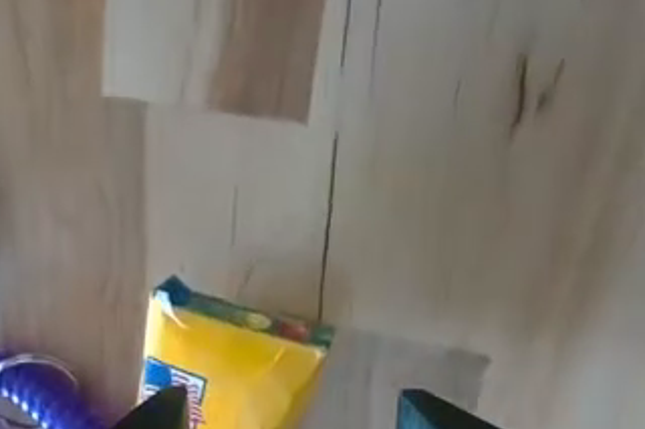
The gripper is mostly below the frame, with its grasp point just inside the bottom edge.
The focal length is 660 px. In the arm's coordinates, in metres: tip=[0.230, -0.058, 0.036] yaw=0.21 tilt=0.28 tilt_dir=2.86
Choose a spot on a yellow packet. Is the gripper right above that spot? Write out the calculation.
Yellow packet: pixel (240, 355)
Spot straight below the gripper: (303, 396)
Gap right in the picture ≈ -0.012 m
Gap up in the picture ≈ 0.008 m
Picture right, in the arm's axes = (cos(yaw), sin(yaw)) = (cos(0.21), sin(0.21)) = (0.978, 0.208)
Picture up, in the arm's axes = (-sin(yaw), cos(yaw)) = (-0.208, 0.978)
Move = gap right · picture right + gap up · picture up = -0.012 · (0.978, 0.208) + 0.008 · (-0.208, 0.978) = (-0.013, 0.005) m
Goal = tip + move = (0.230, -0.058) + (-0.013, 0.005) = (0.217, -0.053) m
Distance to move = √((-0.013)² + 0.005²) = 0.014 m
Lined up (within 0.02 m)? 0.014 < 0.02, so yes
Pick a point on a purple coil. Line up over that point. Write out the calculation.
Purple coil: pixel (31, 385)
Spot straight below the gripper: (303, 396)
Gap right in the picture ≈ -0.066 m
Gap up in the picture ≈ -0.007 m
Picture right, in the arm's axes = (cos(yaw), sin(yaw)) = (cos(0.21), sin(0.21)) = (0.978, 0.208)
Picture up, in the arm's axes = (-sin(yaw), cos(yaw)) = (-0.208, 0.978)
Move = gap right · picture right + gap up · picture up = -0.066 · (0.978, 0.208) + (-0.007) · (-0.208, 0.978) = (-0.063, -0.021) m
Goal = tip + move = (0.230, -0.058) + (-0.063, -0.021) = (0.167, -0.079) m
Distance to move = √((-0.063)² + (-0.021)²) = 0.066 m
Lined up before the move (within 0.02 m)? 0.066 ≥ 0.02, so no
